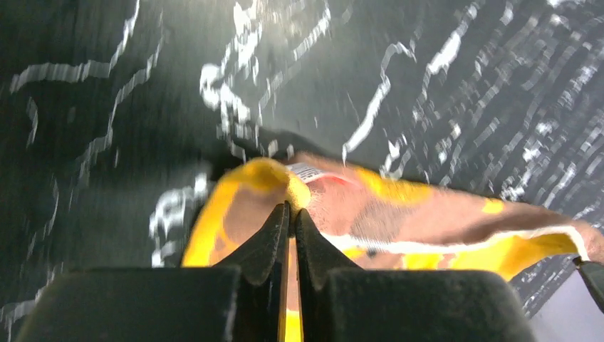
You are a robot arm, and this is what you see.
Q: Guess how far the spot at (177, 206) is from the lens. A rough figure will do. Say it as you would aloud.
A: Six inches.
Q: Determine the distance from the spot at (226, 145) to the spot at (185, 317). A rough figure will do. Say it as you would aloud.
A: Five inches.
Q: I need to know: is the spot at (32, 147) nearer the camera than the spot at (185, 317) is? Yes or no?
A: No.
